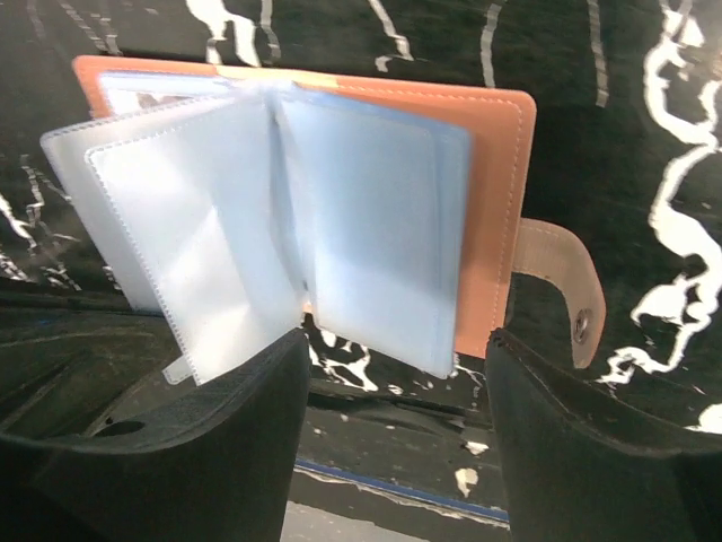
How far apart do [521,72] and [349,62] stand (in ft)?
0.168

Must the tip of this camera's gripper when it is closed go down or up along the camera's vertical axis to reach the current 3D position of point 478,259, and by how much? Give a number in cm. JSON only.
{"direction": "up", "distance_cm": 2.5}

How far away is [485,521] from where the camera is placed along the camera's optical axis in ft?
0.922

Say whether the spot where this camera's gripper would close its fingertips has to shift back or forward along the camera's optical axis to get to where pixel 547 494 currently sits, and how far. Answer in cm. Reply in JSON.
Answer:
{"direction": "back", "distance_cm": 6.4}

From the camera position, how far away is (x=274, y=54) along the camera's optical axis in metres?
0.156

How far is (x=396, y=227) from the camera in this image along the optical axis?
0.542 feet

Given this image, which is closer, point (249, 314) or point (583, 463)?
point (583, 463)

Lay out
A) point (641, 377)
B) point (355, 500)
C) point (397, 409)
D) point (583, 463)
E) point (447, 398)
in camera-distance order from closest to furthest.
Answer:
point (583, 463) < point (641, 377) < point (447, 398) < point (397, 409) < point (355, 500)

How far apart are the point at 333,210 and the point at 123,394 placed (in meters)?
0.091

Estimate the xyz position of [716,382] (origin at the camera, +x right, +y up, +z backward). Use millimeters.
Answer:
(129, -40, -165)

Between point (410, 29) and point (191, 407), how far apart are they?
111mm

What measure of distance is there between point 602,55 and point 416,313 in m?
0.103

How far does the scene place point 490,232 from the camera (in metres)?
0.156

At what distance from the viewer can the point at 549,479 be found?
0.084m

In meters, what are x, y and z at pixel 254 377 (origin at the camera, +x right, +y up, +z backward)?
(-0.022, -0.022, -0.104)

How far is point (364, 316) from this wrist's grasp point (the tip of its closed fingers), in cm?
4.7

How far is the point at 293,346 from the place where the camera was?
13.0cm

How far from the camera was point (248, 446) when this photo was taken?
9.3 centimetres

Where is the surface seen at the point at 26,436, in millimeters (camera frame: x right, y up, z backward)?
(-92, -46, -142)

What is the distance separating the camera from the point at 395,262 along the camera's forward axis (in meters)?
0.174

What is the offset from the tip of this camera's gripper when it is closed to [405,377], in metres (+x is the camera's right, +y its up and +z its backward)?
(0.010, -0.030, -0.081)

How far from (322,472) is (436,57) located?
268 millimetres

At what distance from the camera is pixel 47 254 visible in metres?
0.280

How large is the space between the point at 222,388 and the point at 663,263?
134mm

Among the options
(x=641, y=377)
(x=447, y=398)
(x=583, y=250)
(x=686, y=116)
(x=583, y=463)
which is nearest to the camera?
(x=583, y=463)

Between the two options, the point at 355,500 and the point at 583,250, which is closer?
the point at 583,250
